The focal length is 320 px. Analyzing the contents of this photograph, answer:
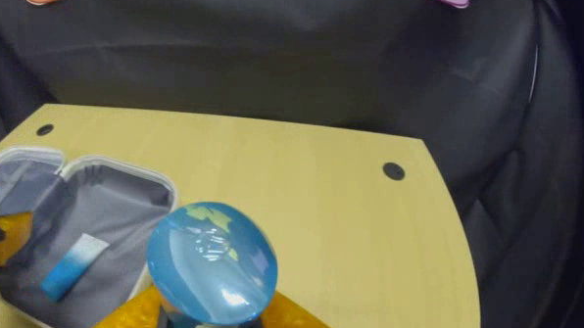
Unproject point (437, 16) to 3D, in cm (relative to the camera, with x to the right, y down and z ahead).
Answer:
(33.5, -34.3, 57.0)

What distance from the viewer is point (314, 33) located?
60.4cm

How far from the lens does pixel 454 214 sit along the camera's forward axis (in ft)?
1.896

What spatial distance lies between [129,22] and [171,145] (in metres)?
0.350

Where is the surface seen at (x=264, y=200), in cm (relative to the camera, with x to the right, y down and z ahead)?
(-4.5, 6.7, 53.2)

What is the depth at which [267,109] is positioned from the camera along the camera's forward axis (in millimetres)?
747

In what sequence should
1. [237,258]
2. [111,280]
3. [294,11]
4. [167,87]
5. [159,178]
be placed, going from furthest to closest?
[167,87]
[294,11]
[159,178]
[111,280]
[237,258]

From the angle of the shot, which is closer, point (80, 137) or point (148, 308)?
point (148, 308)

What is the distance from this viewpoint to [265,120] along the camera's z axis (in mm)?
737

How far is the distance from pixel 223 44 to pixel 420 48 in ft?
1.409

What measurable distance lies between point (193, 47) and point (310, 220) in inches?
18.77

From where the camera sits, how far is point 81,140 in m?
0.582

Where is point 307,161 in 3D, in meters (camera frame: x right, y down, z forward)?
(0.031, -0.008, 0.636)

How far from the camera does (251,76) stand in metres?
0.686

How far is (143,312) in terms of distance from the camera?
101 mm

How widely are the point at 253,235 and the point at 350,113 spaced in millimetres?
692

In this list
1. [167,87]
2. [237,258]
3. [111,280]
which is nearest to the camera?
[237,258]

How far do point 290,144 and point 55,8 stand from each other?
0.727m

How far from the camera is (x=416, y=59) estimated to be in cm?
64.4

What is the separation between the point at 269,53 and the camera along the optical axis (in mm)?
643

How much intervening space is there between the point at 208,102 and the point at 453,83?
0.601 metres

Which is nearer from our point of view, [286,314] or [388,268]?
[286,314]
